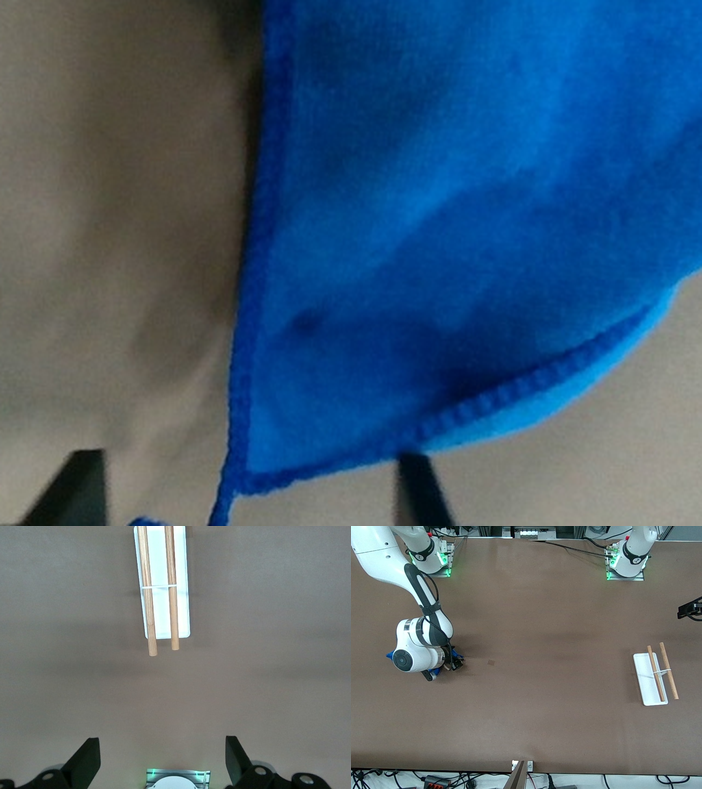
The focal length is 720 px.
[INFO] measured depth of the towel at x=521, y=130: 13.8 centimetres
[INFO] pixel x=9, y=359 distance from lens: 15.0 centimetres
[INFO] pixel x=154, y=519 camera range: 18.4 centimetres
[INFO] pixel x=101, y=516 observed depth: 15.3 centimetres
